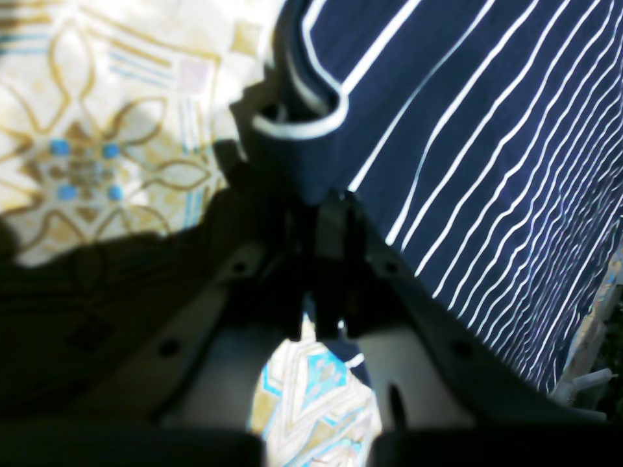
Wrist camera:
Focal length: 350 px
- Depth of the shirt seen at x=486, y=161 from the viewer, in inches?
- Somewhere near 7.0 inches.
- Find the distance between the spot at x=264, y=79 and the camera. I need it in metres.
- Somewhere near 0.087 metres.
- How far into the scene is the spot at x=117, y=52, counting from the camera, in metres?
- It's about 0.071 metres away.
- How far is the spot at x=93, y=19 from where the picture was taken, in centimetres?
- 6.7 centimetres from the camera.
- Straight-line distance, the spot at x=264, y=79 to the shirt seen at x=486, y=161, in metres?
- It's about 0.136 metres.
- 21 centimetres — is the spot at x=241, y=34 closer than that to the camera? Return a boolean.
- true
